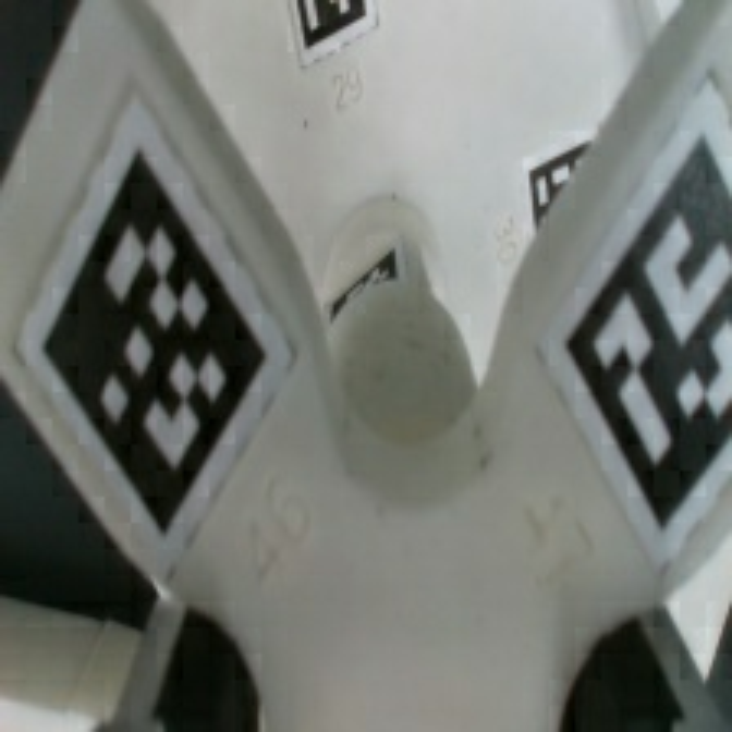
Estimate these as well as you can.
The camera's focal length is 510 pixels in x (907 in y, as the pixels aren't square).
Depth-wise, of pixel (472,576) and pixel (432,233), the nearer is pixel (472,576).
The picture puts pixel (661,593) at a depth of 7.0 centimeters.
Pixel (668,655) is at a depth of 6.9 centimeters.
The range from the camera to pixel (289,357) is 6.4 centimeters.
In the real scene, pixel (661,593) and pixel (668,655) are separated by 0.5 centimeters, point to point.
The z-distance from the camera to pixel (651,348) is 6.2 centimeters.
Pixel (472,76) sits 16.6 centimeters from the camera.
